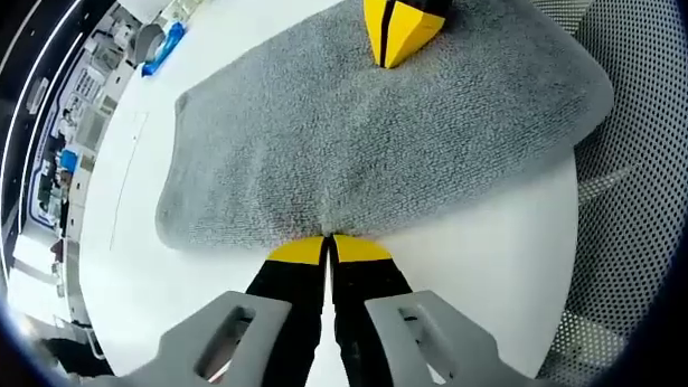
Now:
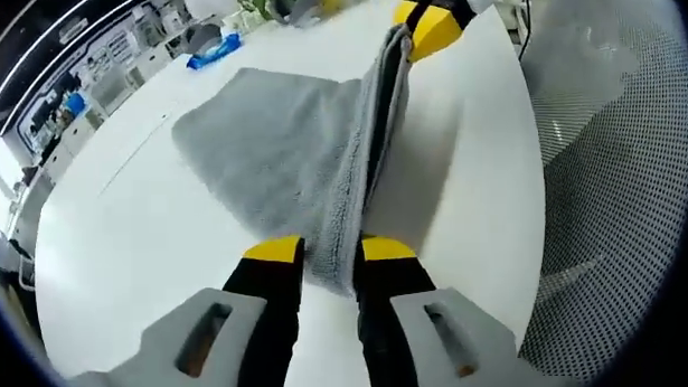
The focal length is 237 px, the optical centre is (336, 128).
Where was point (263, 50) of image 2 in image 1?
[209, 29]
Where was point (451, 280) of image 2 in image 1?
[467, 251]
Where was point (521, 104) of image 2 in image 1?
hidden
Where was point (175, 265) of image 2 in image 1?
[186, 292]
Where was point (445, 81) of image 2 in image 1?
out of view
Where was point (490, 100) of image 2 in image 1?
hidden
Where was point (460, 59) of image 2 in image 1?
out of view
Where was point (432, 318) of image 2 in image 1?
on the gripper
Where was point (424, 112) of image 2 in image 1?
hidden
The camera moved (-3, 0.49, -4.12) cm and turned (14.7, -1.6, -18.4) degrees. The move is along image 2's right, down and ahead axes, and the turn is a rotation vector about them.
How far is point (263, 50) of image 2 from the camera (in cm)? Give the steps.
In image 1: (209, 29)
Lens distortion: too large to triangulate
Depth by eye ≈ 50.0 cm
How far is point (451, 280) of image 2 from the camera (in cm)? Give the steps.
In image 1: (467, 251)
Lens distortion: too large to triangulate
Depth by eye ≈ 11.1 cm
